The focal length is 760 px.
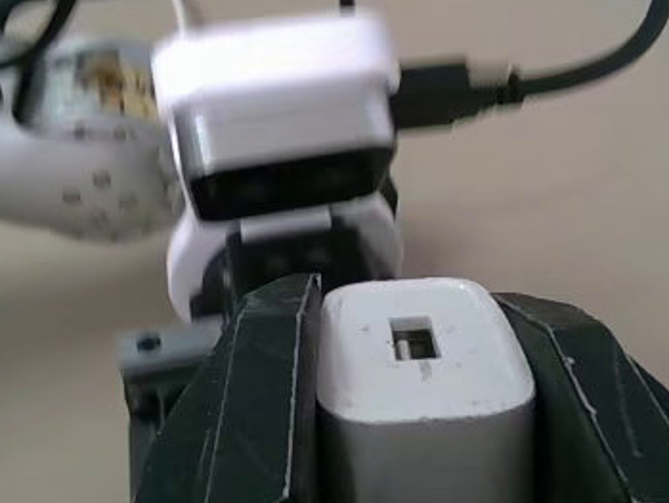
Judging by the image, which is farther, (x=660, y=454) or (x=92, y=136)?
(x=92, y=136)

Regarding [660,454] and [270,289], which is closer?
[660,454]

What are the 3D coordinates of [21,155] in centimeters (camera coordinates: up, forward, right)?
(3.0, 23.4, -9.7)

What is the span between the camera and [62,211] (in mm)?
247

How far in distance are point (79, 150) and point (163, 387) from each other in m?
0.097

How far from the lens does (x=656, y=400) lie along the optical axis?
0.068 metres

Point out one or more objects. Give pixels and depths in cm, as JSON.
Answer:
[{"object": "charger", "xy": [429, 414], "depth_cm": 7.1}]

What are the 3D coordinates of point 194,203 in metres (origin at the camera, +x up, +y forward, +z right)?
(0.011, 0.175, -0.032)

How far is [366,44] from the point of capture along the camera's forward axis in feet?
0.492

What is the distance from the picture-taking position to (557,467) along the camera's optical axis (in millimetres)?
71

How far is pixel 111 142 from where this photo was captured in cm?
23.9

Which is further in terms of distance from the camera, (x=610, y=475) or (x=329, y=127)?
(x=329, y=127)

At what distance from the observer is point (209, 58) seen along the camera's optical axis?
14.7 centimetres

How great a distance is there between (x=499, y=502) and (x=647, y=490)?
0.058ft

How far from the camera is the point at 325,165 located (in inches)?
6.33

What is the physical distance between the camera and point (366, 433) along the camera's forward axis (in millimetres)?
71
